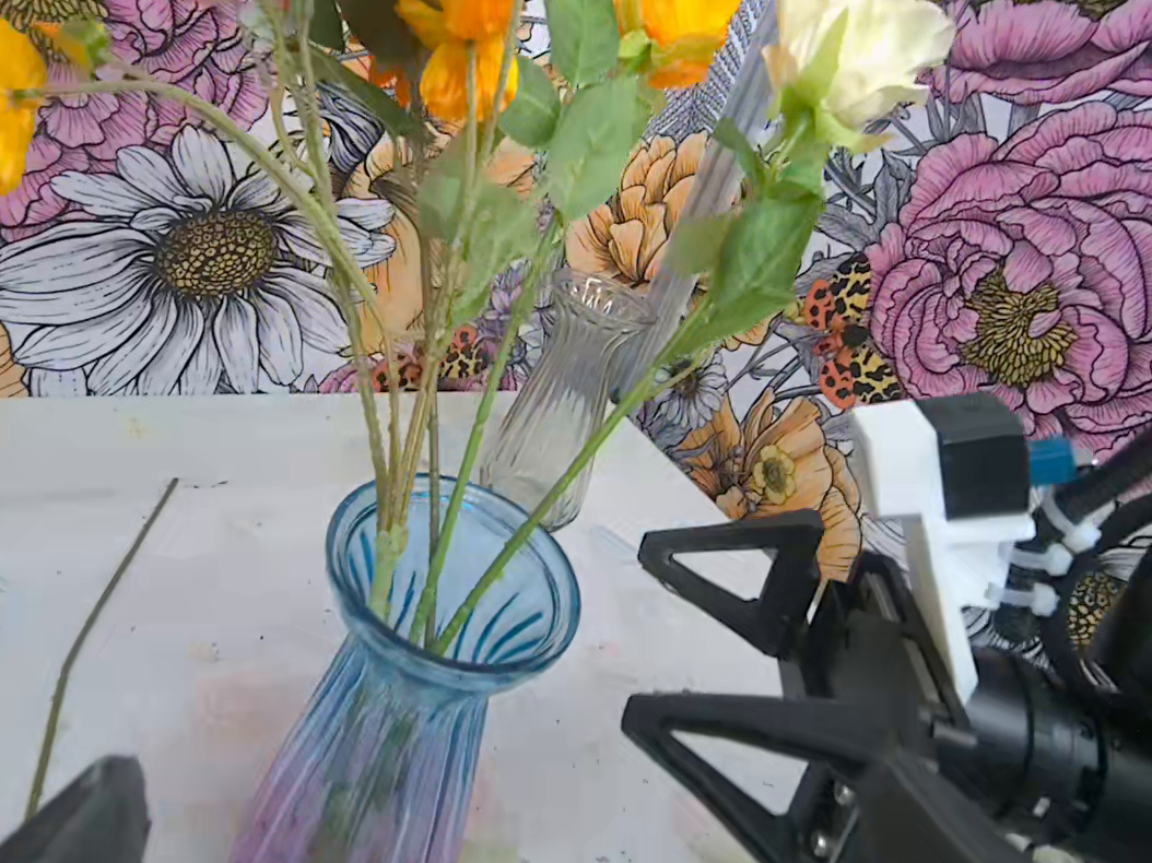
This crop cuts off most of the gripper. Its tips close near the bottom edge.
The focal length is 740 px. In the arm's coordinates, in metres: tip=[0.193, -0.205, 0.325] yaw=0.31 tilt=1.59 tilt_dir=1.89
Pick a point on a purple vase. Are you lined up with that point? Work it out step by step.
Purple vase: at (348, 849)
Spot straight below the gripper: below the image
Offset right in the image ≈ 0.008 m
Offset up in the image ≈ 0.131 m
Image right, in the arm's axes = (cos(yaw), sin(yaw)) = (cos(0.31), sin(0.31)) = (0.952, 0.305)
Image up, in the arm's axes = (-sin(yaw), cos(yaw)) = (-0.305, 0.952)
Move = offset right × image right + offset up × image up = 0.008 × (0.952, 0.305) + 0.131 × (-0.305, 0.952) = (-0.032, 0.127) m
Goal = tip + move = (0.193, -0.205) + (-0.032, 0.127) = (0.161, -0.078) m
Length of the move = √((-0.032)² + 0.127²) = 0.131 m
Lined up (within 0.02 m)? 0.131 ≥ 0.02, so no
